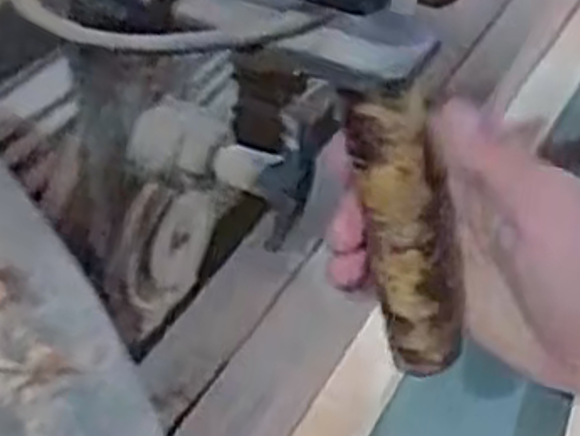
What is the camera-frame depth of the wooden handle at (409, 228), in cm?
43.2
